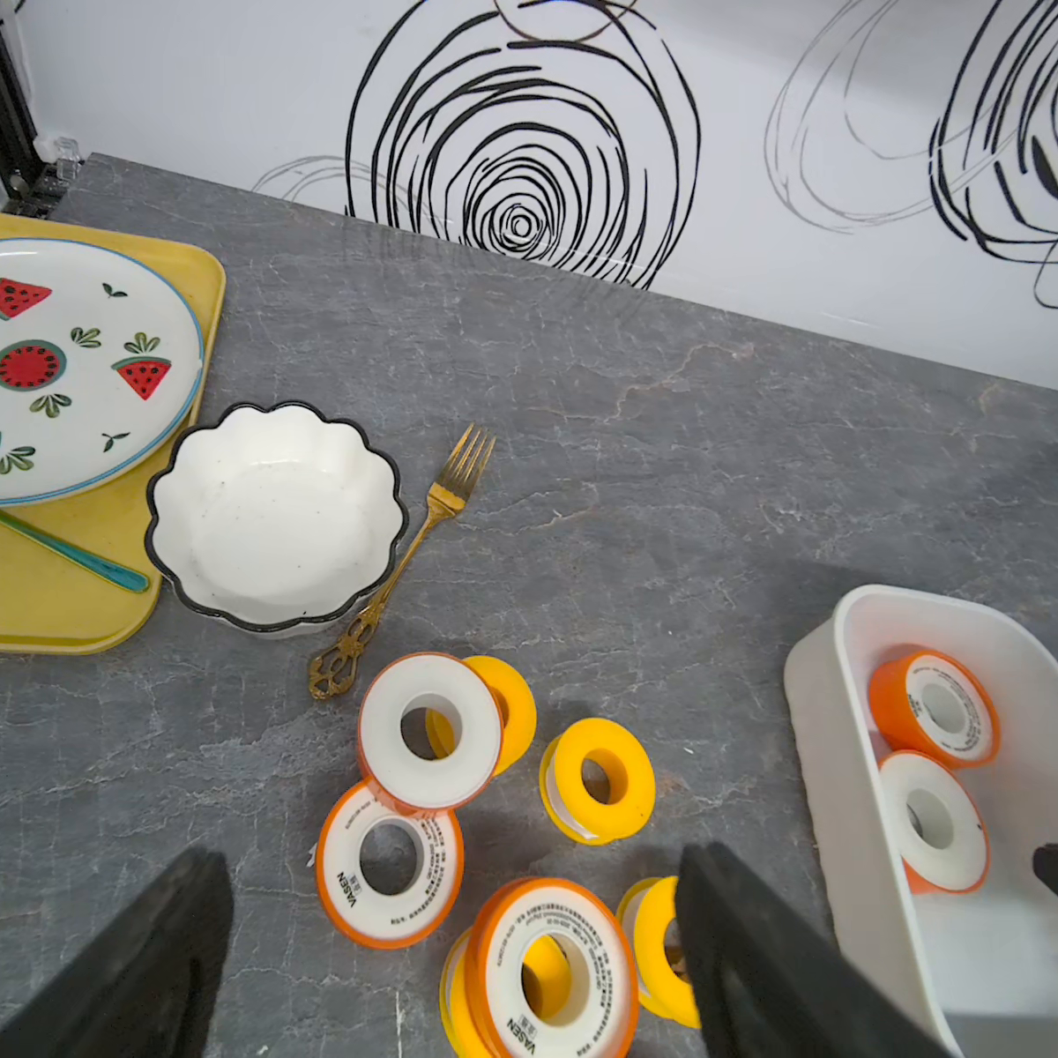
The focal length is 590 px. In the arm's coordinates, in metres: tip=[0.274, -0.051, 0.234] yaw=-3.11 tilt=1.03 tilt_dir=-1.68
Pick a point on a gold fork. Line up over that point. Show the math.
Gold fork: at (453, 487)
Spot straight below the gripper: (352, 903)
Error right in the picture ≈ 0.053 m
Error up in the picture ≈ 0.234 m
Picture right, in the arm's axes = (cos(yaw), sin(yaw)) = (cos(-3.11), sin(-3.11)) = (-1.000, -0.032)
Picture up, in the arm's axes = (-sin(yaw), cos(yaw)) = (0.032, -1.000)
Move = error right × picture right + error up × picture up = 0.053 × (-1.000, -0.032) + 0.234 × (0.032, -1.000) = (-0.046, -0.236) m
Goal = tip + move = (0.274, -0.051) + (-0.046, -0.236) = (0.228, -0.287) m
Distance to move = √((-0.046)² + (-0.236)²) = 0.240 m
Lined up already (within 0.02 m)? 0.240 ≥ 0.02, so no
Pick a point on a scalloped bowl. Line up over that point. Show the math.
Scalloped bowl: at (277, 509)
Spot straight below the gripper: (352, 903)
Error right in the picture ≈ -0.061 m
Error up in the picture ≈ 0.199 m
Picture right, in the arm's axes = (cos(yaw), sin(yaw)) = (cos(-3.11), sin(-3.11)) = (-1.000, -0.032)
Picture up, in the arm's axes = (-sin(yaw), cos(yaw)) = (0.032, -1.000)
Move = error right × picture right + error up × picture up = -0.061 × (-1.000, -0.032) + 0.199 × (0.032, -1.000) = (0.067, -0.197) m
Goal = tip + move = (0.274, -0.051) + (0.067, -0.197) = (0.341, -0.248) m
Distance to move = √(0.067² + (-0.197)²) = 0.208 m
Lined up already (within 0.02 m)? 0.208 ≥ 0.02, so no
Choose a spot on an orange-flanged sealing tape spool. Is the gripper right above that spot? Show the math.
Orange-flanged sealing tape spool: at (929, 703)
Spot straight below the gripper: (352, 903)
Error right in the picture ≈ 0.363 m
Error up in the picture ≈ 0.104 m
Picture right, in the arm's axes = (cos(yaw), sin(yaw)) = (cos(-3.11), sin(-3.11)) = (-1.000, -0.032)
Picture up, in the arm's axes = (-sin(yaw), cos(yaw)) = (0.032, -1.000)
Move = error right × picture right + error up × picture up = 0.363 × (-1.000, -0.032) + 0.104 × (0.032, -1.000) = (-0.360, -0.116) m
Goal = tip + move = (0.274, -0.051) + (-0.360, -0.116) = (-0.086, -0.167) m
Distance to move = √((-0.360)² + (-0.116)²) = 0.378 m
Lined up (within 0.02 m)? 0.378 ≥ 0.02, so no
